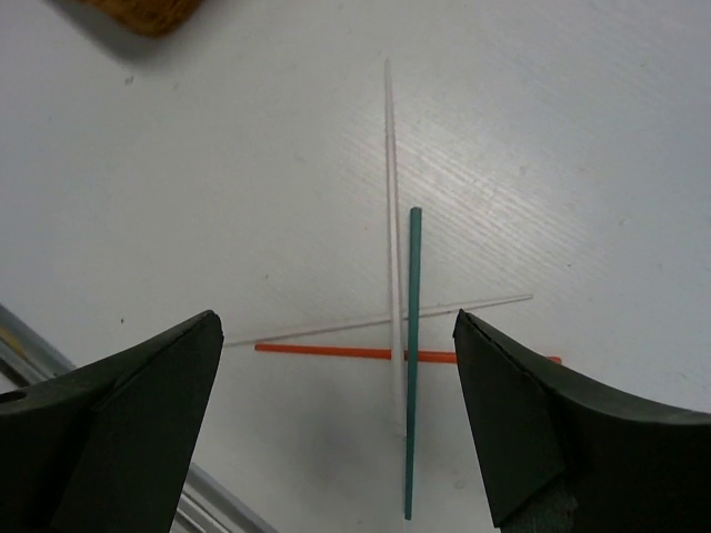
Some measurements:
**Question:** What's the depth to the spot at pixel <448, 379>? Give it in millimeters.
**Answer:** About 267 millimeters

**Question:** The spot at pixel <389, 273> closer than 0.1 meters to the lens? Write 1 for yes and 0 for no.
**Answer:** 0

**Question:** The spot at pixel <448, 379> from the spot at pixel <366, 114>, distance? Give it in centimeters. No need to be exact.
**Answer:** About 17 centimeters

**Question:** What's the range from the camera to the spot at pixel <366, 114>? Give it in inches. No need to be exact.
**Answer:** About 11 inches

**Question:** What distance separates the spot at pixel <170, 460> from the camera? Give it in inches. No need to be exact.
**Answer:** About 4 inches

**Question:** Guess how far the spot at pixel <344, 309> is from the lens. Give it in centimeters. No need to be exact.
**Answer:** About 28 centimeters

